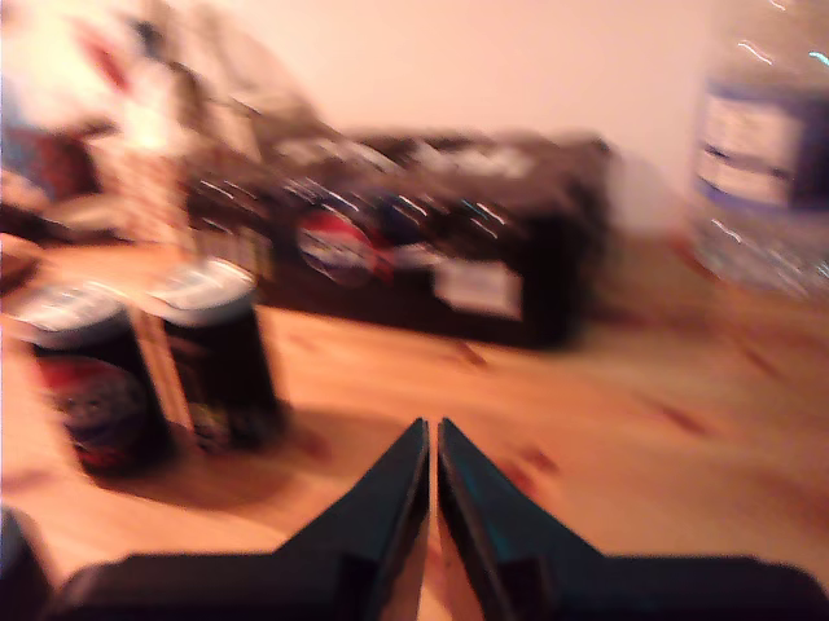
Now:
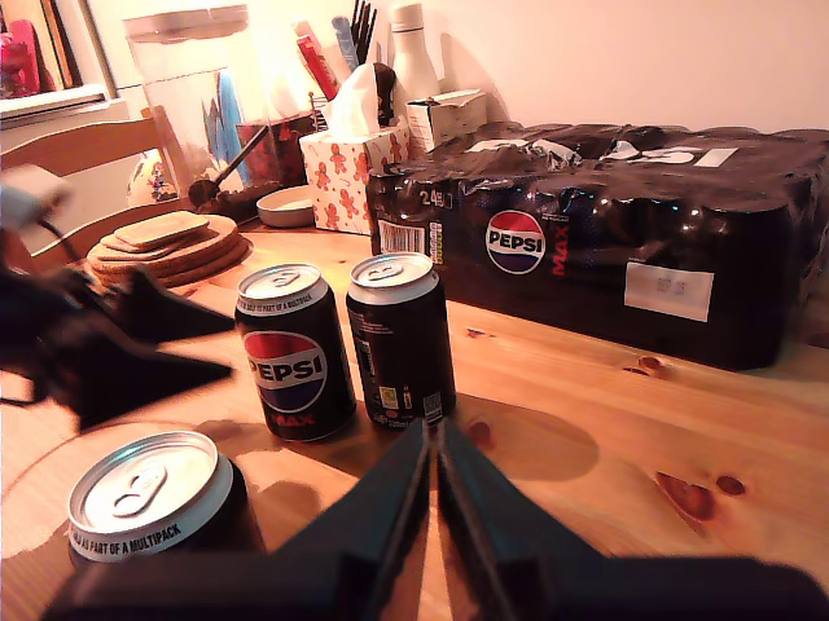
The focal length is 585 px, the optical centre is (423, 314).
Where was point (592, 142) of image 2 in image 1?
[397, 144]
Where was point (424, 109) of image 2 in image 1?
[229, 111]
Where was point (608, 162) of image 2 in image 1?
[411, 163]
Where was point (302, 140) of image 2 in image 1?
[92, 144]
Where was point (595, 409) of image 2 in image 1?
[416, 398]
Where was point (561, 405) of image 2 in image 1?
[385, 398]
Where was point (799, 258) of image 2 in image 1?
[575, 244]
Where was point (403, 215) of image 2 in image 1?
[214, 222]
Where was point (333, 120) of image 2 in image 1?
[127, 123]
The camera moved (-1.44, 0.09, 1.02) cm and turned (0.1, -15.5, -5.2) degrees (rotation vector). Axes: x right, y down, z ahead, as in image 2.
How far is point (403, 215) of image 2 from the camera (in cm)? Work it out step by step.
Match in image 1: (214, 222)
Lens distortion: small
Without the rotation = (214, 222) rotated by (-0.1, 15.5, 5.2) degrees = (389, 217)
Shift in x = 389 - 403 = -14 px
Pixels from centre = 389 - 423 = -34 px
Depth = (focal length · move right - pixels from centre · move ahead) / shift = (585 · (-1.44) - (-34) · 1.02) / (-14) = (-842.4 - (-34.68)) / (-14) = -807.72 / (-14) = 57.7 cm
